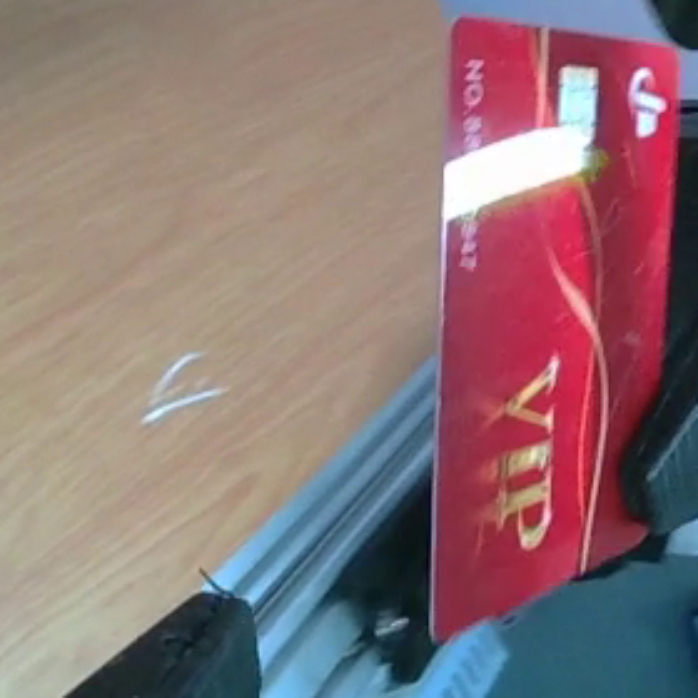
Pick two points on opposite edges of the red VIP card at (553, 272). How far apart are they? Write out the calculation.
Real size ≈ 8.4 cm
Edge pixels: (536, 594), (567, 34)
Apparent size = √((567 − 536)² + (594 − 34)²) = 561 px
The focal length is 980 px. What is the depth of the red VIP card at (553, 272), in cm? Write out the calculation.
Distance from the camera = focal length × real size / apparent size = 980 × 8.4 / 561 = 14.7 cm
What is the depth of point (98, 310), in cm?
42.3
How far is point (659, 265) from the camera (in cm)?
16.2
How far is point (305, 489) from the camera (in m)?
0.49
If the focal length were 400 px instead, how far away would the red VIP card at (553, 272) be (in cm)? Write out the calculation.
Distance from the camera = focal length × real size / apparent size = 400 × 8.4 / 561 = 6.0 cm
